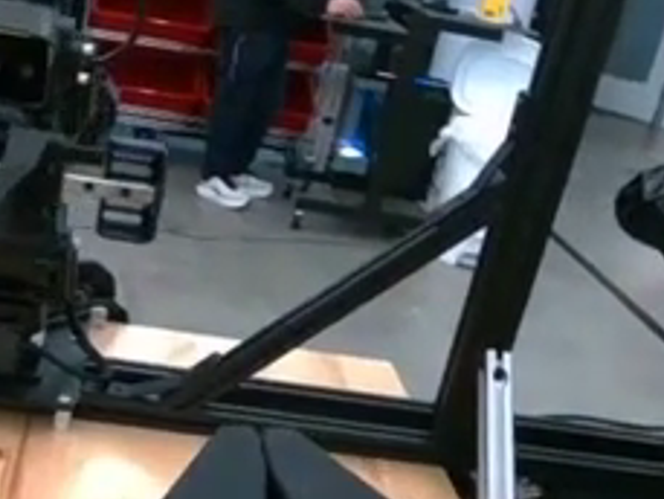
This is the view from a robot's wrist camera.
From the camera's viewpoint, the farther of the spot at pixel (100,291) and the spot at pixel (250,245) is the spot at pixel (250,245).
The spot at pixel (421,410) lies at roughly 0.8 meters from the camera.
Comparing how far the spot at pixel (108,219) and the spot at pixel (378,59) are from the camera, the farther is the spot at pixel (378,59).
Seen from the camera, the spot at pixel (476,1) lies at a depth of 4.1 meters.
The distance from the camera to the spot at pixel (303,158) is 4.7 meters.
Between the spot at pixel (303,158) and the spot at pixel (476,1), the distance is 1.1 meters.
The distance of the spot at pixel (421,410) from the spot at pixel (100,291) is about 0.3 meters.
